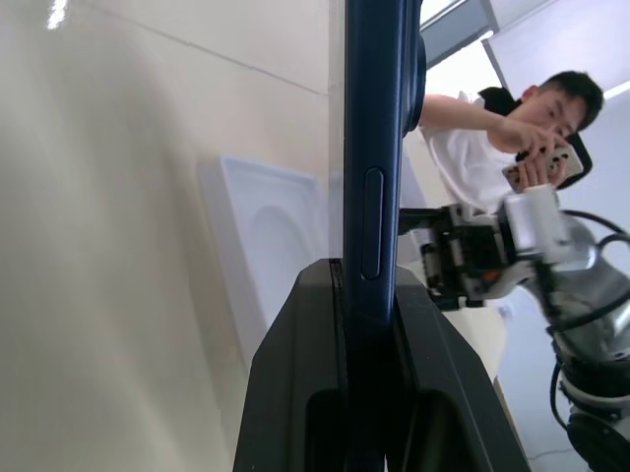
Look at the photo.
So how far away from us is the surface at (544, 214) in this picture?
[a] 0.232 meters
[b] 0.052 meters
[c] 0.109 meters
a
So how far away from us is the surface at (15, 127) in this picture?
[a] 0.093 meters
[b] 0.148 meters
b
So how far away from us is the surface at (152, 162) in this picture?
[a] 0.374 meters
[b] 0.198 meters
b
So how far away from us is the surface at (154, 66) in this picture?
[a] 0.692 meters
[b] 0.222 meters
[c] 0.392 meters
b
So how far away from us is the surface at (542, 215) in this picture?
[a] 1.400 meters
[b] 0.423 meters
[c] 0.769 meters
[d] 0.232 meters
d
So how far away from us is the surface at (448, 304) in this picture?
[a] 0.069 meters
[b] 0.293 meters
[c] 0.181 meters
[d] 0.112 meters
b
